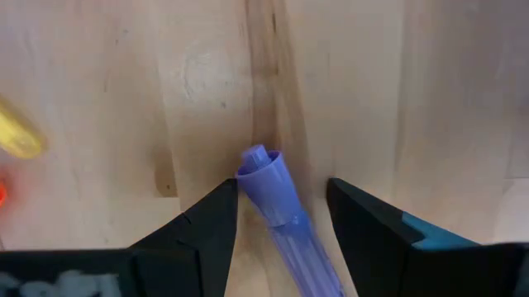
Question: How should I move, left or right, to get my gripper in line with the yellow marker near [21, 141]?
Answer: Left

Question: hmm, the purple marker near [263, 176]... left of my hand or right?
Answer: Left

